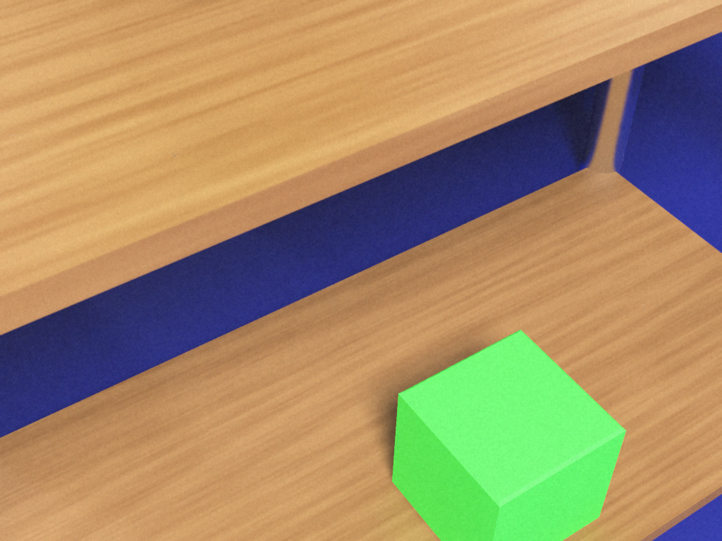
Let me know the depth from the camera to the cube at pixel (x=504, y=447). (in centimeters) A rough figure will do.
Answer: 32 cm
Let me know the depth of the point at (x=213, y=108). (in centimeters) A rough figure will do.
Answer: 17 cm
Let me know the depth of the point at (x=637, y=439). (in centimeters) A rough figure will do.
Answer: 39 cm
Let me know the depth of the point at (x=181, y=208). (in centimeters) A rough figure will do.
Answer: 15 cm
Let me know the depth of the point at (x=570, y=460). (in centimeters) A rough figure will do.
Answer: 32 cm
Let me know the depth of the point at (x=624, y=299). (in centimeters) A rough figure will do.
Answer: 44 cm
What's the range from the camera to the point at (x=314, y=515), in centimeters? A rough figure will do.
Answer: 36 cm
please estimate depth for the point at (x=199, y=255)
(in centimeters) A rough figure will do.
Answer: 46 cm
